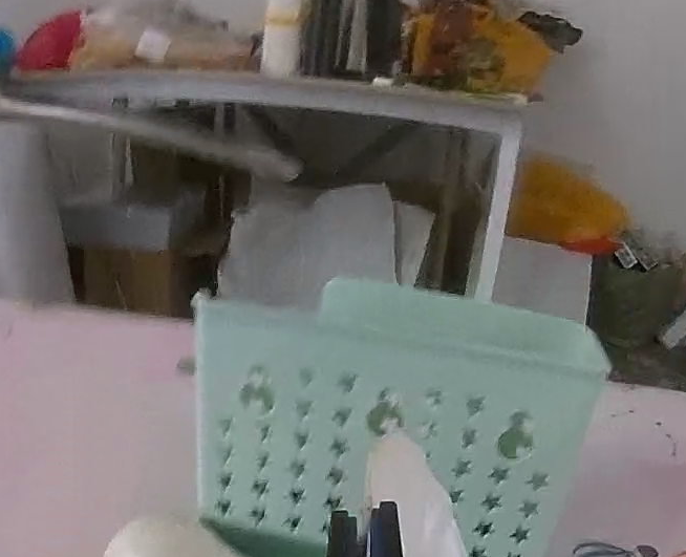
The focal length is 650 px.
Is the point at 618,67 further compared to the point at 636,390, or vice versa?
the point at 618,67

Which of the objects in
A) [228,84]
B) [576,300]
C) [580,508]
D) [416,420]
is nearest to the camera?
[416,420]

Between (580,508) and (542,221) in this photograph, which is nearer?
(580,508)

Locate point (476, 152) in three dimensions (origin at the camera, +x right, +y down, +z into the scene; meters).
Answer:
(0.441, -0.428, 2.108)

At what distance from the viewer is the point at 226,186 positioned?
6.412 feet

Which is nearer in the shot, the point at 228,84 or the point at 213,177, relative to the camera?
the point at 228,84

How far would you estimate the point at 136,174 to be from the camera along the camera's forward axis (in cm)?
198.6

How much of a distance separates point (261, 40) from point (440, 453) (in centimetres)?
119.9

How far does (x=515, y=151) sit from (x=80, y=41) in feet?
2.888

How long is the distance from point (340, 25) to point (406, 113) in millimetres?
249

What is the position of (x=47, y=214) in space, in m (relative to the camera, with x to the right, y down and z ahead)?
(-0.561, -0.136, 1.144)

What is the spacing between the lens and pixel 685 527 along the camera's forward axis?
1.237 ft

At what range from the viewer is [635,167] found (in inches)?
84.94

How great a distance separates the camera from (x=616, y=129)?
7.020ft

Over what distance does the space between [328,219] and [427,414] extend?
1.414 metres

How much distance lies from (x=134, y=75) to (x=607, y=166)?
5.533 feet

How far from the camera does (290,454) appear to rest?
0.987ft

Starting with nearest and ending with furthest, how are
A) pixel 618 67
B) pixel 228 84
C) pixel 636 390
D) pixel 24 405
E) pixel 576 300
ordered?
pixel 24 405 → pixel 636 390 → pixel 228 84 → pixel 576 300 → pixel 618 67

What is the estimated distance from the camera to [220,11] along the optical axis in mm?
2346

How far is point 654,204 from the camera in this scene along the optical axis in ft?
7.132

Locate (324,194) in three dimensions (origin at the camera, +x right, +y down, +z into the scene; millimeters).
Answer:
(-49, -224, 1712)

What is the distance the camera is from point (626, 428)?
51.0cm

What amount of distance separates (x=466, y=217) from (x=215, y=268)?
835 millimetres
